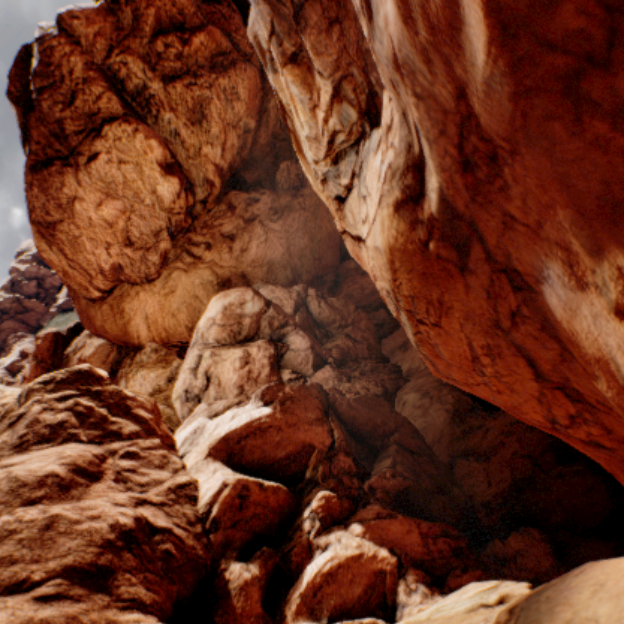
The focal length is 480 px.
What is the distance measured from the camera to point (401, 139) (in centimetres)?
987

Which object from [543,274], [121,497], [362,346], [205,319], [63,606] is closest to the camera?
[543,274]

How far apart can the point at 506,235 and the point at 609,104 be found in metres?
3.41

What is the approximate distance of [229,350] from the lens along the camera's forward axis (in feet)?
103

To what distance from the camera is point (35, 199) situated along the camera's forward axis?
35.2m

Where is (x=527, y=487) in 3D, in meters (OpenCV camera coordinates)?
(9.81, 8.02, 20.69)

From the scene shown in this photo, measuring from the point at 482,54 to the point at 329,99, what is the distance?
907 cm

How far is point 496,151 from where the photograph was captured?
6.80 metres

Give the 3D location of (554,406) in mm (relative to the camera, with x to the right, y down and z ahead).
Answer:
(4720, 1870, 9025)

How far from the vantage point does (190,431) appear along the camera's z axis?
862 inches

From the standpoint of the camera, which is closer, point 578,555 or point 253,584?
point 253,584

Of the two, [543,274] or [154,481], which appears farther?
[154,481]

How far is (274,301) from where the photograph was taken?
115ft

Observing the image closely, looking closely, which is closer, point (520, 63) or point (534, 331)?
point (520, 63)

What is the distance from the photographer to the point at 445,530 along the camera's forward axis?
655 inches

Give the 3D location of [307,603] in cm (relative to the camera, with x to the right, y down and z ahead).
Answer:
(-15, 958, 1463)

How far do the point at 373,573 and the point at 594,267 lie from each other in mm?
13147

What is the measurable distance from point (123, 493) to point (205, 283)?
77.0 feet

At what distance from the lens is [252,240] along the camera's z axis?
3978 cm

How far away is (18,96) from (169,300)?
55.2ft

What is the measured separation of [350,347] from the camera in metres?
36.3

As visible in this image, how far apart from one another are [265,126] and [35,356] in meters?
30.4

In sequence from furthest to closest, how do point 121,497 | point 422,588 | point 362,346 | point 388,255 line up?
point 362,346 → point 121,497 → point 422,588 → point 388,255
